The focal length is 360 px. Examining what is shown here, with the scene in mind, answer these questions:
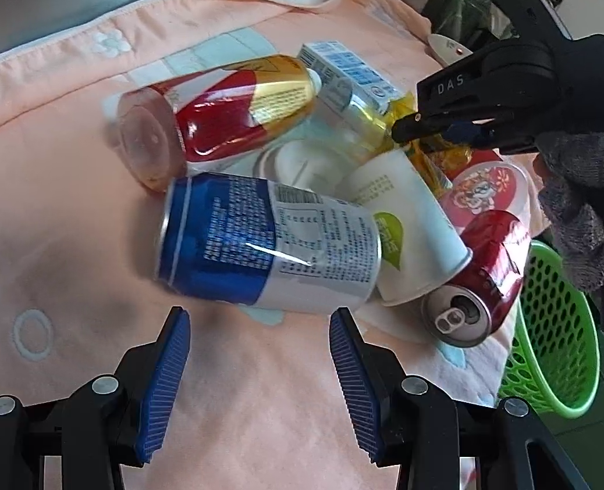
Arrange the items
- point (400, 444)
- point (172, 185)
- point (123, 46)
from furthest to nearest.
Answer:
point (123, 46) > point (172, 185) > point (400, 444)

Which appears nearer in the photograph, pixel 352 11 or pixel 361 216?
pixel 361 216

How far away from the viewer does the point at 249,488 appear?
0.493 ft

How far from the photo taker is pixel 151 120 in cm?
17.7

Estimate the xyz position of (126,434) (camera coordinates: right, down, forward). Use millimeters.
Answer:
(-36, 42, 63)

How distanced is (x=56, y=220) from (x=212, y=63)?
0.756 feet

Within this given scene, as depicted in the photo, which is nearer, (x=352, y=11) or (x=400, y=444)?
(x=400, y=444)

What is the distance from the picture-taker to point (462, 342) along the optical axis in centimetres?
23.1

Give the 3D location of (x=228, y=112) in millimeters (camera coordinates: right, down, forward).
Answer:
(-41, -76, 194)

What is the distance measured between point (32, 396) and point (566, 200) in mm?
284

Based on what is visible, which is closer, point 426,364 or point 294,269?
point 294,269

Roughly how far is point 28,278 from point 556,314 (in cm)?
70.9

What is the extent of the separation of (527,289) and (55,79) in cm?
70.8

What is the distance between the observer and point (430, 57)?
0.58 m

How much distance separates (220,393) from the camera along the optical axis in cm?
17.2

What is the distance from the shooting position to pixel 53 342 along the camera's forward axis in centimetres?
14.7

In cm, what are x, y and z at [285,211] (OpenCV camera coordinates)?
(-0.8, -1.7, 17.9)

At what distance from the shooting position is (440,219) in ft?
0.69

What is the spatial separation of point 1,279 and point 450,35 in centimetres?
90.5

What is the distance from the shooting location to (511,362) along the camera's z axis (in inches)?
14.78

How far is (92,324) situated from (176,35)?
0.29 m

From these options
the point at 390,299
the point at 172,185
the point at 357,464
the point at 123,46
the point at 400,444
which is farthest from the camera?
the point at 123,46

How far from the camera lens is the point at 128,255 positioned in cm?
19.0
